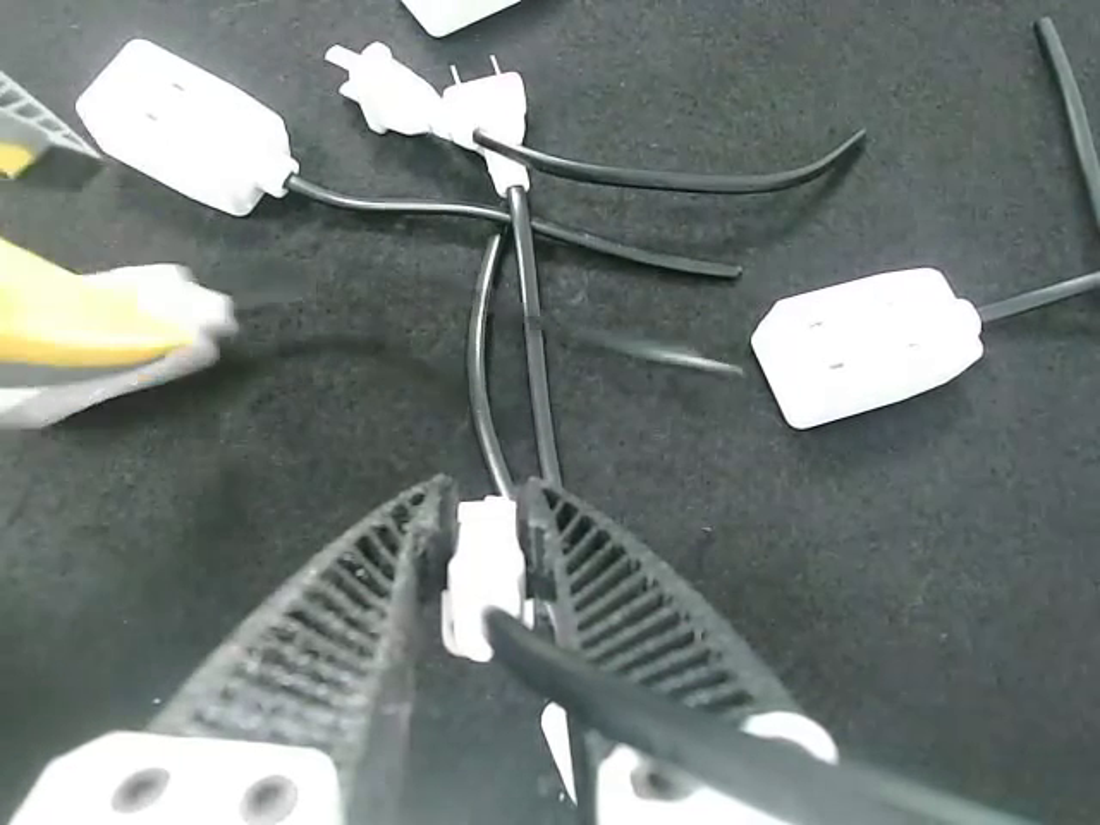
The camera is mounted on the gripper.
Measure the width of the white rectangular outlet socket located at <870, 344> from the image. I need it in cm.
3cm
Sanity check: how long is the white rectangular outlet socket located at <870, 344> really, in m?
0.05m
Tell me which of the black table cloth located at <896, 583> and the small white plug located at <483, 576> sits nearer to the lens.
The small white plug
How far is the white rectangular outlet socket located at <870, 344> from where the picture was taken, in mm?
190mm
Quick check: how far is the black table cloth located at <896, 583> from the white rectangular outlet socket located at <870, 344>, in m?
0.06m
